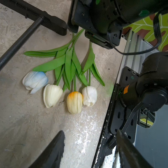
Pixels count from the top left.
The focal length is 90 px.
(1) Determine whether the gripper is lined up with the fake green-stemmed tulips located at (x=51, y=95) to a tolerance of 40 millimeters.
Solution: No
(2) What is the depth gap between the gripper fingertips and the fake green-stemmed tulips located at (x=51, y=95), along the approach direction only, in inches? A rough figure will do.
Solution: 4
